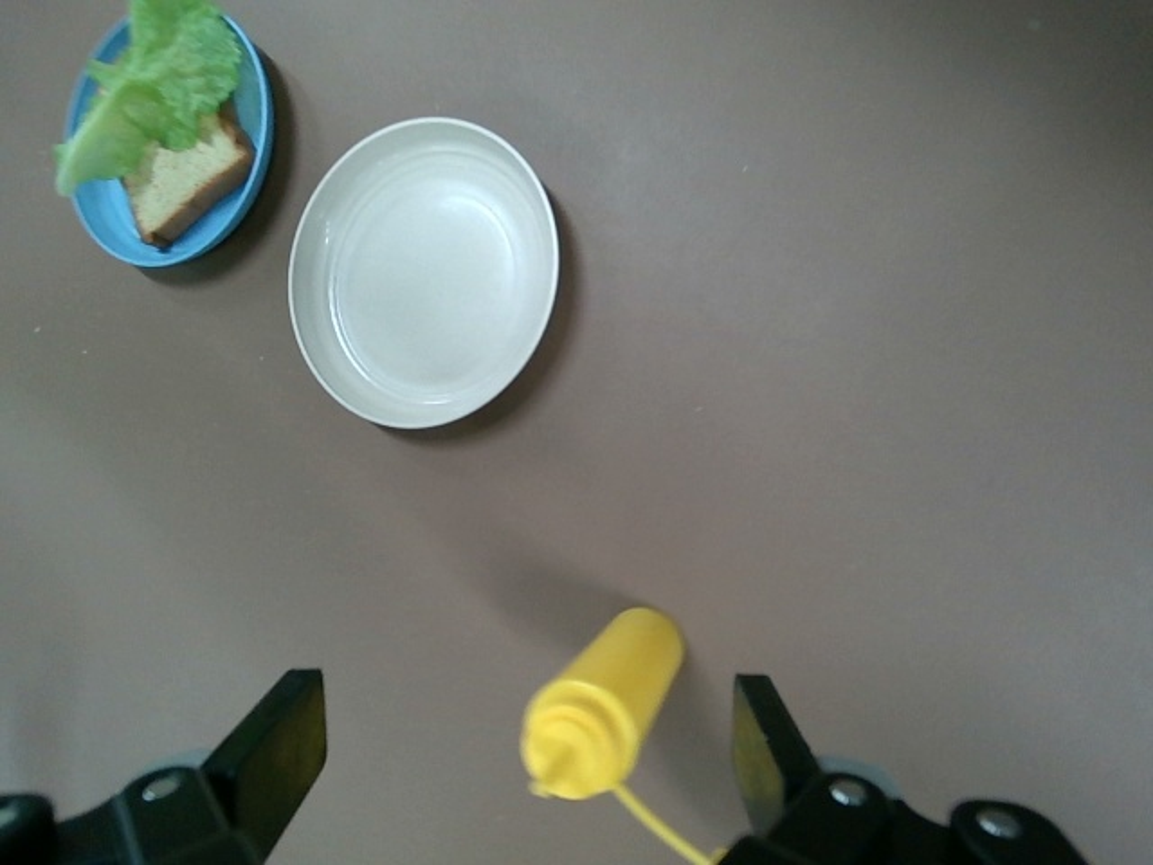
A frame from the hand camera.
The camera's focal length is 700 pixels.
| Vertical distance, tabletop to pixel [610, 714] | 14 centimetres |
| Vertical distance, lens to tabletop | 41 centimetres |
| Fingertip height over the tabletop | 26 centimetres |
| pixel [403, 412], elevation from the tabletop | 2 centimetres |
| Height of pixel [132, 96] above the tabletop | 5 centimetres |
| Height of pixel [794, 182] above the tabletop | 0 centimetres |
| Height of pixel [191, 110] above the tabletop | 4 centimetres |
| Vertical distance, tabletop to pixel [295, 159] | 0 centimetres |
